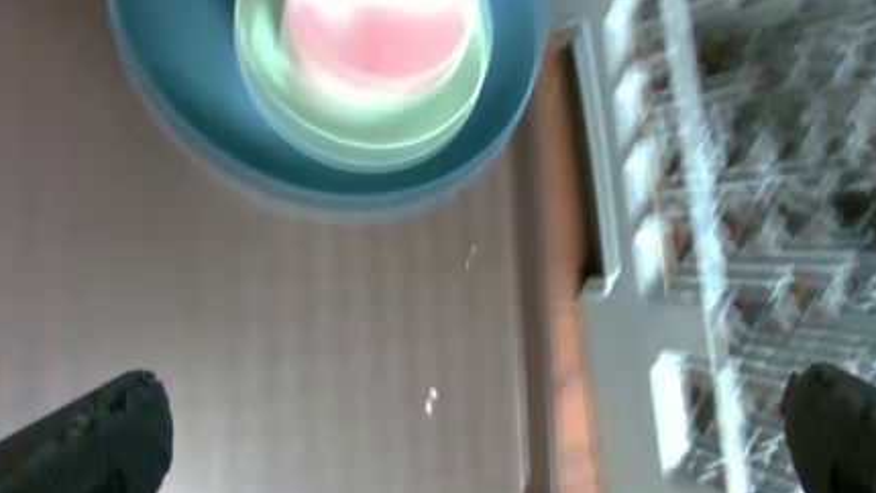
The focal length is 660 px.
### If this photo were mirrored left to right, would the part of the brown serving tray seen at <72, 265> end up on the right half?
yes

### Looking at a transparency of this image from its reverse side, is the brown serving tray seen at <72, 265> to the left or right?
right

